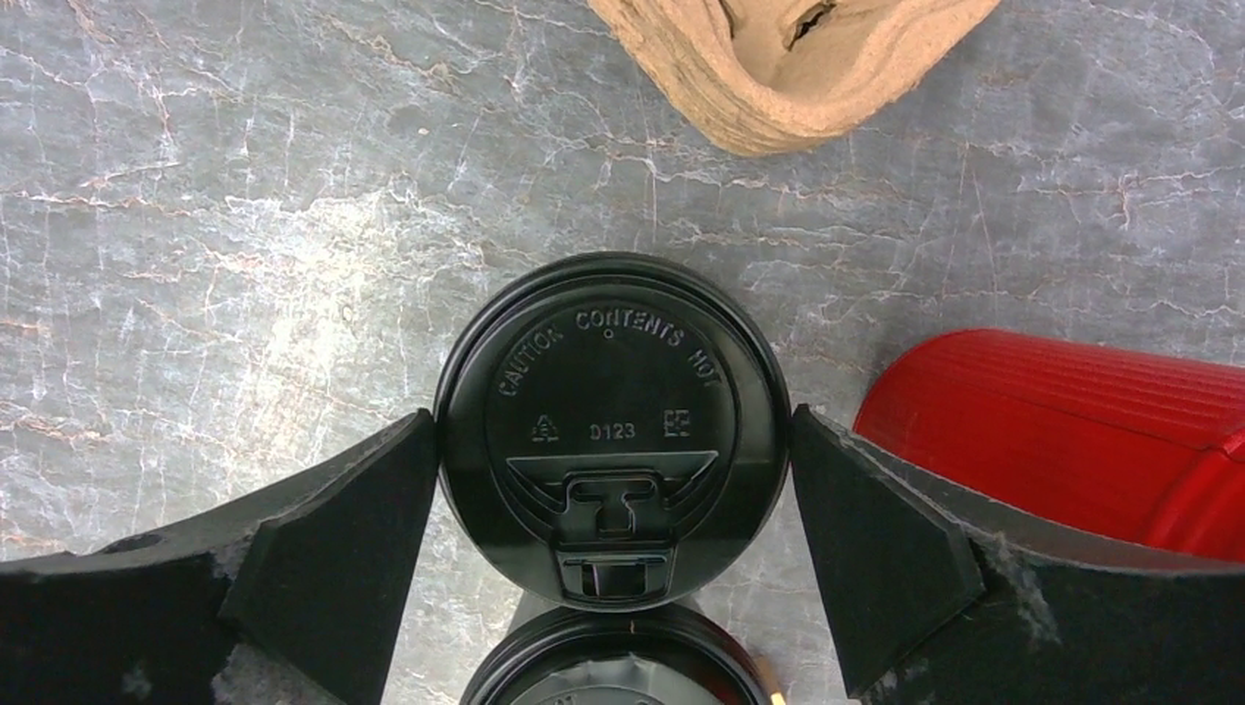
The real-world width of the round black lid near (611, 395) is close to 8.1 centimeters.
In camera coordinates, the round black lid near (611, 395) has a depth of 14.4 centimeters.
